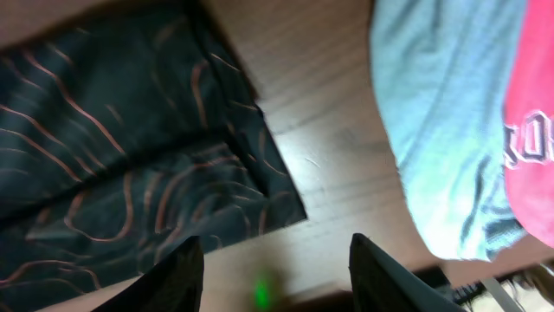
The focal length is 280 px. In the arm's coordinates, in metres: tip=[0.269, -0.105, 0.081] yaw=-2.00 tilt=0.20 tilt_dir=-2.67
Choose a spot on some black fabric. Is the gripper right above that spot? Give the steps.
Black fabric: at (141, 163)
Spot straight below the gripper: (252, 136)
Offset right in the image: about -0.069 m
Offset up in the image: about -0.016 m
Image right, in the arm's axes = (cos(yaw), sin(yaw)) = (cos(-2.00), sin(-2.00)) = (-0.416, -0.909)
Image up, in the arm's axes = (-sin(yaw), cos(yaw)) = (0.909, -0.416)
Move = offset right * image right + offset up * image up = -0.069 * (-0.416, -0.909) + (-0.016) * (0.909, -0.416) = (0.014, 0.069) m
Goal = tip + move = (0.269, -0.105) + (0.014, 0.069) = (0.283, -0.036) m
Length of the move = sqrt(0.014^2 + 0.069^2) = 0.070 m
Lined up (within 0.02 m)? 0.070 >= 0.02, so no
